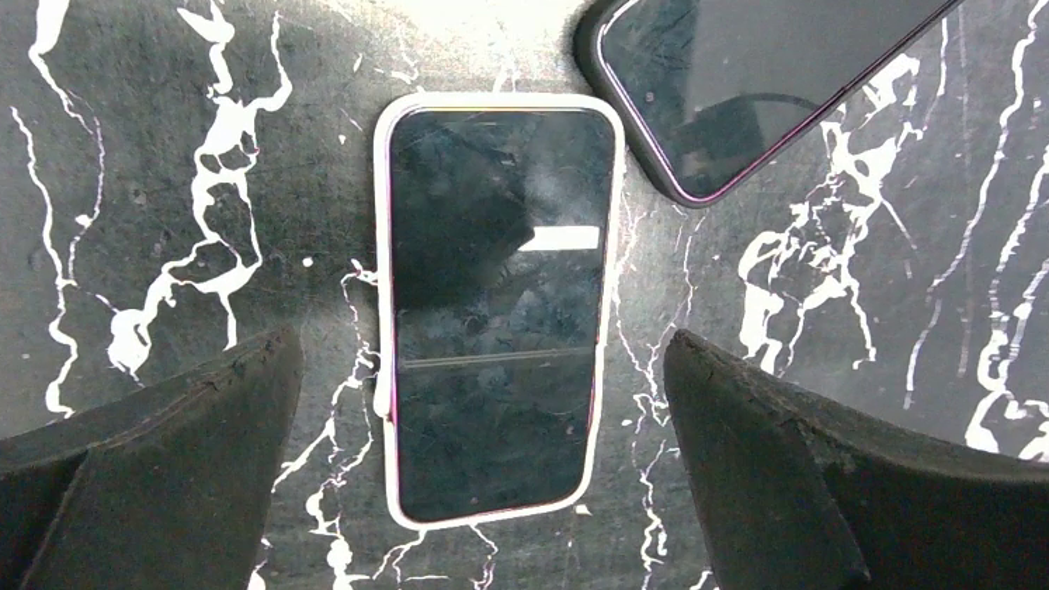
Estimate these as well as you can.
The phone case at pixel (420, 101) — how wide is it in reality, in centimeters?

The true width of the phone case at pixel (420, 101) is 8 centimeters.

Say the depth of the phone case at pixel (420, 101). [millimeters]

The phone case at pixel (420, 101) has a depth from the camera of 168 millimeters.

